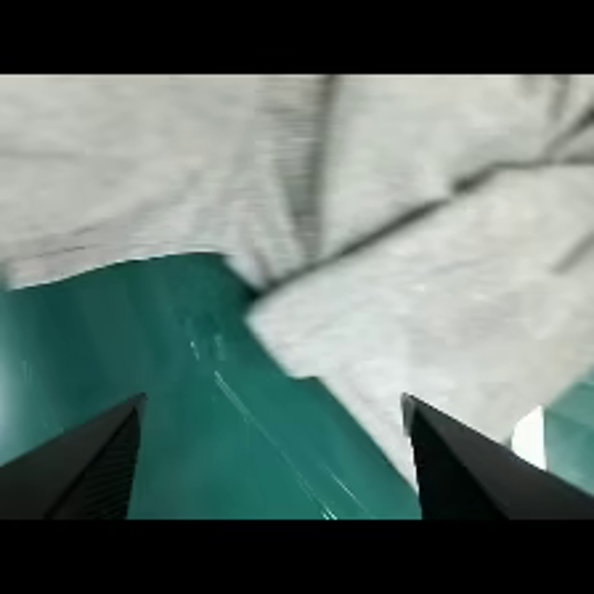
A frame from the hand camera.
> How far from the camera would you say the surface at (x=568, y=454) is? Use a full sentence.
The estimated depth of the surface at (x=568, y=454) from the camera is 43.0 centimetres.
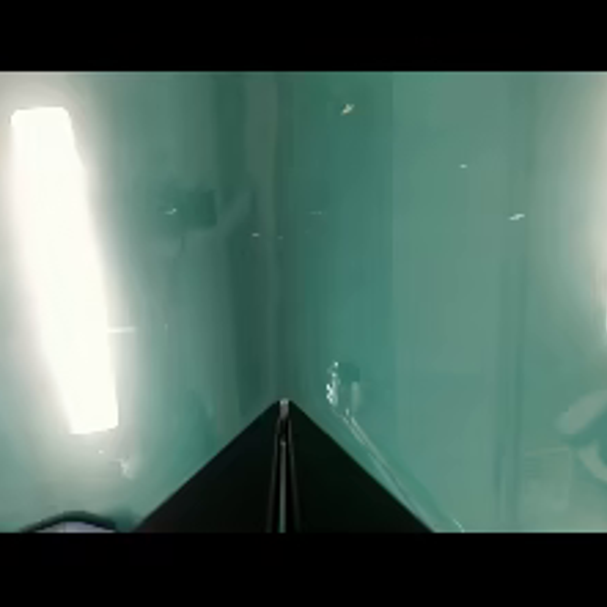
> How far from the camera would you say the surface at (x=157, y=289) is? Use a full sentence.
The estimated depth of the surface at (x=157, y=289) from the camera is 39.7 centimetres.
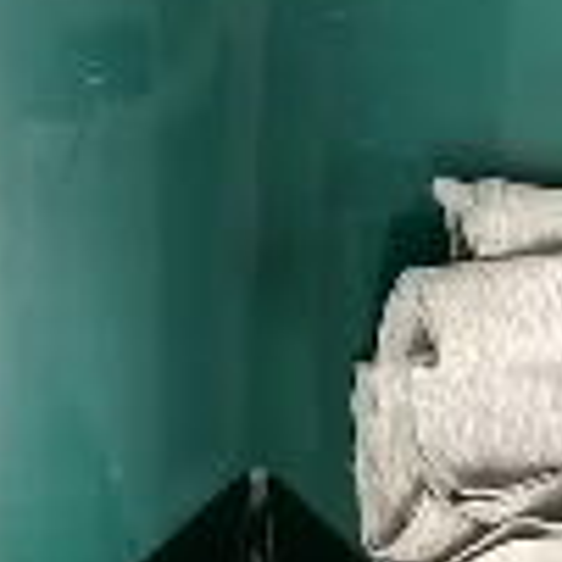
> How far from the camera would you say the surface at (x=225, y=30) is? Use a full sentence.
The estimated depth of the surface at (x=225, y=30) from the camera is 38.9 centimetres.
